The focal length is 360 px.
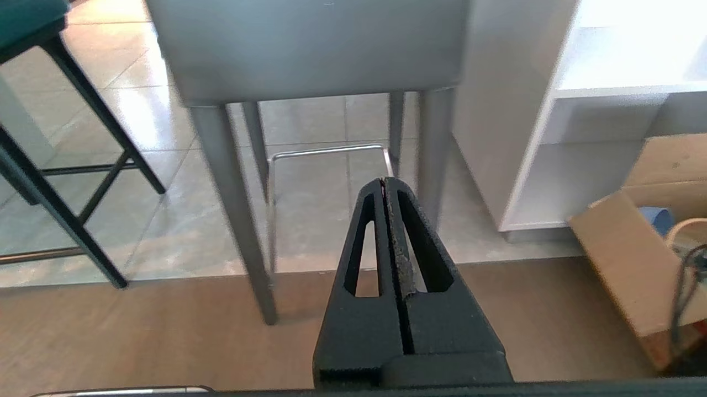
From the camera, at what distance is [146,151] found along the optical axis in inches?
53.41

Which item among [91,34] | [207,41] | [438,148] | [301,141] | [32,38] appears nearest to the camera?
[207,41]

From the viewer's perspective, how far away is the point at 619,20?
34.19 inches

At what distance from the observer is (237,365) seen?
74.6 cm

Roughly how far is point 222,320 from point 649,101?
128.6 cm

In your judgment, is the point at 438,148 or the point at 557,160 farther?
the point at 557,160

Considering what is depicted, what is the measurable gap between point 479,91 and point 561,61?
0.367 meters

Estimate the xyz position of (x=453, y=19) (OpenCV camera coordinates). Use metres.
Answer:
(0.117, -0.219, 0.428)

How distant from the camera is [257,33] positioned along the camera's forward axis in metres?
0.415

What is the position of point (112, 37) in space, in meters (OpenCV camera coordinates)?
(-1.667, -1.108, 2.398)

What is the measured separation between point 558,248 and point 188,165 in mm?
1222

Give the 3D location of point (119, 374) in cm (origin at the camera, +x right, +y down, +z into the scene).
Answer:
(-49.9, 36.5, 73.8)

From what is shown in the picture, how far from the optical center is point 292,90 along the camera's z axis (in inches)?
18.38

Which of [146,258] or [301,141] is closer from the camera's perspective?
[146,258]

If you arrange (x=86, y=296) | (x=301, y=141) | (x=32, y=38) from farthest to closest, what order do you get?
(x=301, y=141), (x=86, y=296), (x=32, y=38)

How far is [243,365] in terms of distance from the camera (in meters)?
0.746

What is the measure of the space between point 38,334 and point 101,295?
13.6cm

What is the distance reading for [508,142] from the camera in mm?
786

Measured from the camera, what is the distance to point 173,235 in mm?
1026

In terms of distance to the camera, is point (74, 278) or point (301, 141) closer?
point (74, 278)

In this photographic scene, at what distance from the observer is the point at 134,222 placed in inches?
42.10

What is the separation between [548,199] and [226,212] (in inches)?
30.57

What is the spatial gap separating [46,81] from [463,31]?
2.334 meters
